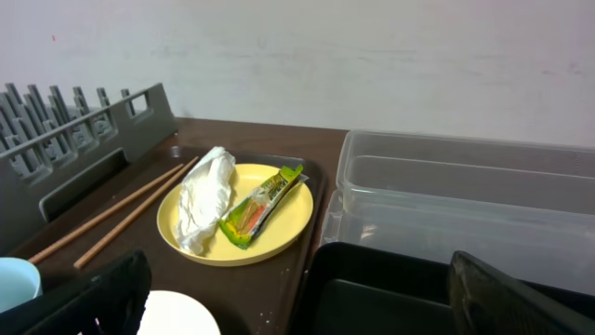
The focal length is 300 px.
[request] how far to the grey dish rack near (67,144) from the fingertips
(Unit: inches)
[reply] 16.8 inches
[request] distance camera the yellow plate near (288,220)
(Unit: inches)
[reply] 14.5 inches
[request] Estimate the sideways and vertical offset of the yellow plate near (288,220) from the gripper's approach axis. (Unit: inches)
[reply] left by 0.4 inches, then down by 5.5 inches
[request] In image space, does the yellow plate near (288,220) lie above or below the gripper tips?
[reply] above
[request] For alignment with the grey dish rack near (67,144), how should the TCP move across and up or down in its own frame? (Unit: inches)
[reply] left by 11.9 inches, then down by 2.6 inches
